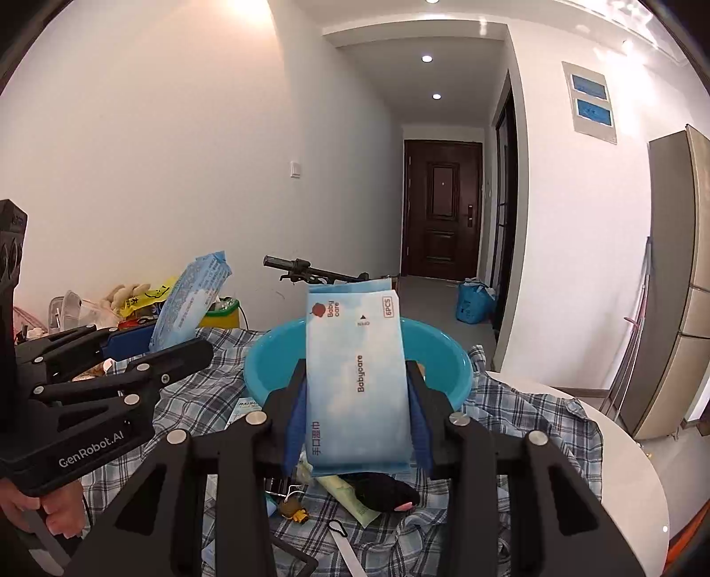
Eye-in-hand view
In this photo, does the spot at (268, 237) lie less than 3.1m from the point the shot was taken from? (yes/no) yes
I'm trying to tell which is farther from the camera, the spot at (551, 333) or the spot at (392, 340). spot at (551, 333)
Depth reading at the spot at (316, 456) (m)? Just the number. 0.09
How much is the distance from the spot at (551, 333) to the spot at (400, 223) (m)? Just the number. 2.98
